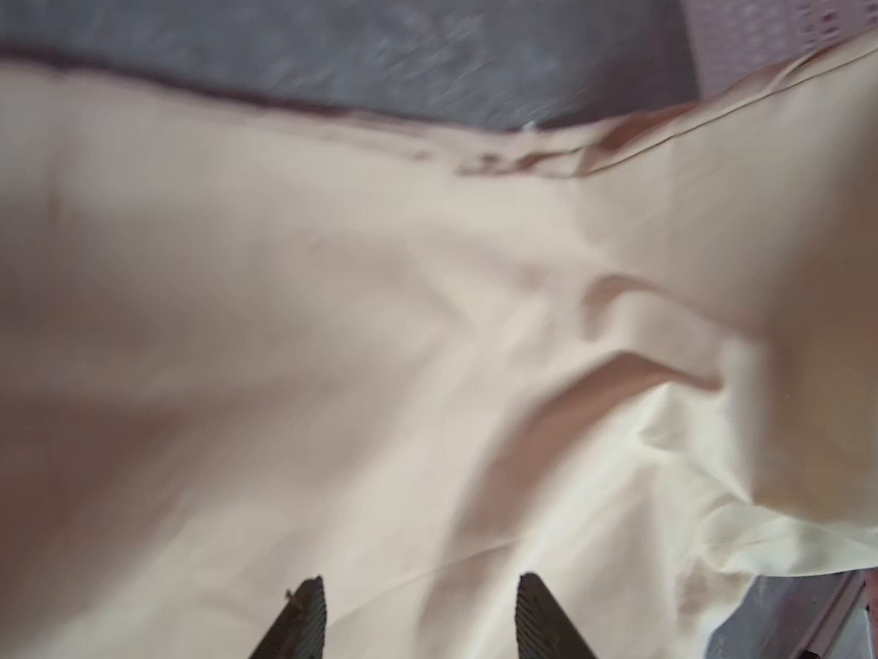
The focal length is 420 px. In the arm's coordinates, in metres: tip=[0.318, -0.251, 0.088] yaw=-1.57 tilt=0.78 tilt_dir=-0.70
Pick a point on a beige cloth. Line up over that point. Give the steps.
Beige cloth: at (345, 343)
Going straight down, the gripper lands at: (306, 524)
Gap right in the image ≈ 0.011 m
Gap up in the image ≈ 0.063 m
Image right, in the arm's axes = (cos(yaw), sin(yaw)) = (cos(-1.57), sin(-1.57)) = (0.001, -1.000)
Image up, in the arm's axes = (-sin(yaw), cos(yaw)) = (1.000, 0.001)
Move = gap right * image right + gap up * image up = 0.011 * (0.001, -1.000) + 0.063 * (1.000, 0.001) = (0.063, -0.011) m
Goal = tip + move = (0.318, -0.251) + (0.063, -0.011) = (0.381, -0.262) m
Length of the move = sqrt(0.063^2 + (-0.011)^2) = 0.064 m
Lined up already (within 0.02 m)? 0.064 >= 0.02, so no
